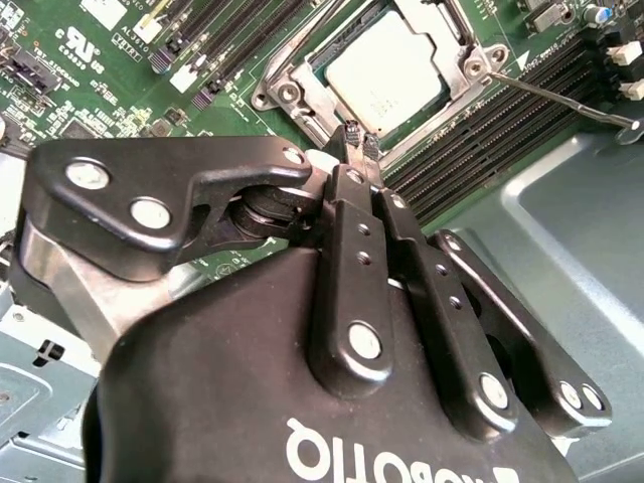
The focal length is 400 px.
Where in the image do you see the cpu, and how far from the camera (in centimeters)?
(387, 71), 17.1 centimeters

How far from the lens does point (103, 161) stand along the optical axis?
0.079 metres

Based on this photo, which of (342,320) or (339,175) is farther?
(339,175)

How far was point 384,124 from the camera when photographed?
0.183 metres

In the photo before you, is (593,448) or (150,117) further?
(150,117)

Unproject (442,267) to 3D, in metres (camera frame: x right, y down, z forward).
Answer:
(0.032, 0.007, 0.105)

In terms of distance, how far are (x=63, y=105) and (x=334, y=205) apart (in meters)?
0.141

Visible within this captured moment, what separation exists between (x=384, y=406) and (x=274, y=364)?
0.070 ft

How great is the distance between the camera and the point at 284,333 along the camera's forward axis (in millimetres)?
73

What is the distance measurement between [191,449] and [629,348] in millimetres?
146

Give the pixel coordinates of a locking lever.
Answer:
(564, 101)

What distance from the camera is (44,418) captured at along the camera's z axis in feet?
0.532

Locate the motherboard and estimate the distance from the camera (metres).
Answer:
[101, 95], 0.172 metres

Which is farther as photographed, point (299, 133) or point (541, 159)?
point (541, 159)

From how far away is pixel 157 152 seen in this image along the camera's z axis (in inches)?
3.54

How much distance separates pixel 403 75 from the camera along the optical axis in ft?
0.565

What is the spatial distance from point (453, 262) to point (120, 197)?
0.292 feet

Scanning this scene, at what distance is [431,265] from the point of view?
0.336ft

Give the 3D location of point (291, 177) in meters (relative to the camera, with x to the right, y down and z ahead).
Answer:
(-0.008, -0.018, 0.116)

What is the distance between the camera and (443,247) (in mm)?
123
